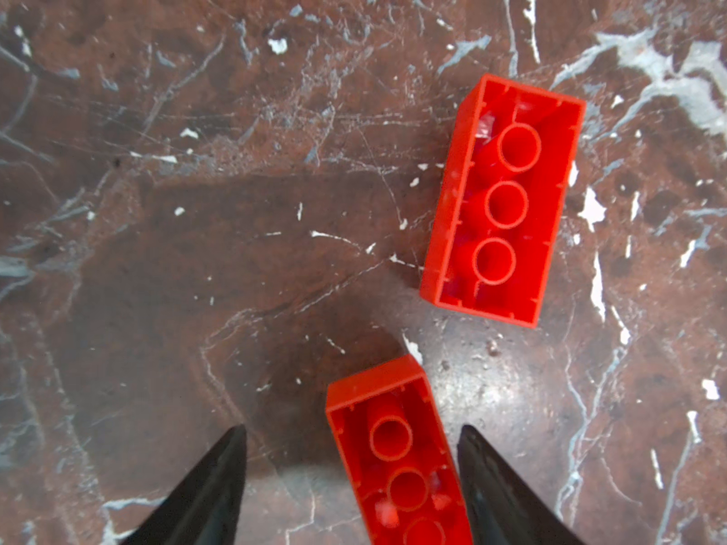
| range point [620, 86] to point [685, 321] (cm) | 8.7 |
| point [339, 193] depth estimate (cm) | 11.0 |
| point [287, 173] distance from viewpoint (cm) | 10.8 |
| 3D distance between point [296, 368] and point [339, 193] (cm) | 6.2 |
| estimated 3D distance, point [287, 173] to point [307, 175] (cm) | 0.7 |
